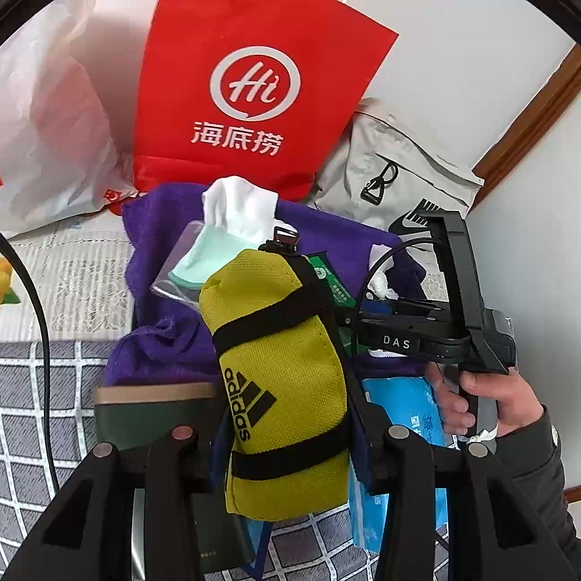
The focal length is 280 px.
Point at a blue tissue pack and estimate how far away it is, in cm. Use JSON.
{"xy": [406, 398], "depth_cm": 21.3}
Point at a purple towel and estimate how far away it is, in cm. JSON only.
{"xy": [168, 347], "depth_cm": 18.6}
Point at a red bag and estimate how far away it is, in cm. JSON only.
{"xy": [250, 89], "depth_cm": 19.7}
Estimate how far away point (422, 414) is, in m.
0.211
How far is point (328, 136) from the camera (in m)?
0.264
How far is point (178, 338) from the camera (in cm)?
19.9
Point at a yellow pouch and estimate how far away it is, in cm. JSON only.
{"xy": [265, 307], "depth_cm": 10.2}
